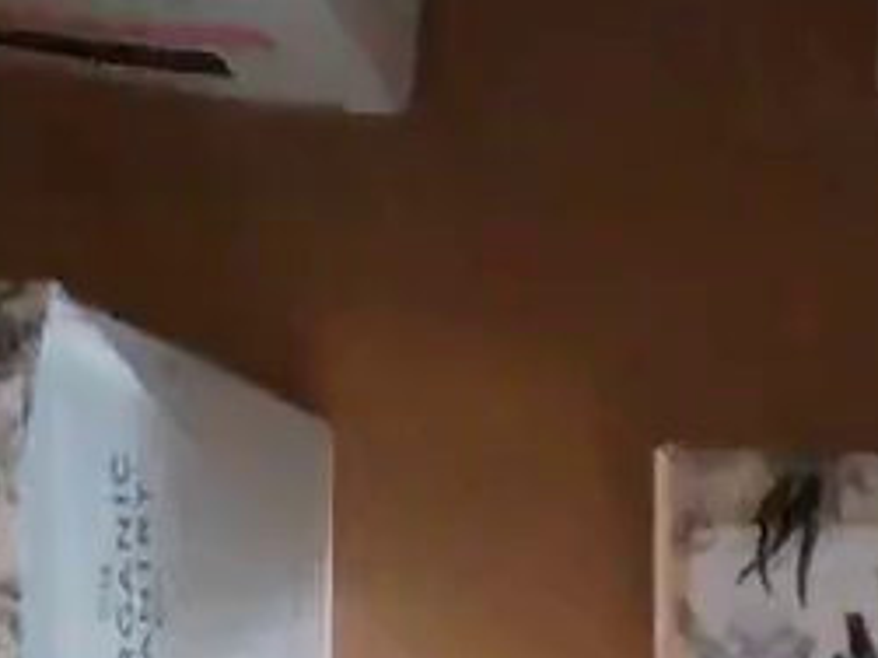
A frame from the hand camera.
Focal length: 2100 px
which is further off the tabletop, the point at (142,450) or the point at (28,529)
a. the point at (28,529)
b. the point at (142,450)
a. the point at (28,529)
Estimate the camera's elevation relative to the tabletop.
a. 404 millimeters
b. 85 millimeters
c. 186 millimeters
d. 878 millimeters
a. 404 millimeters
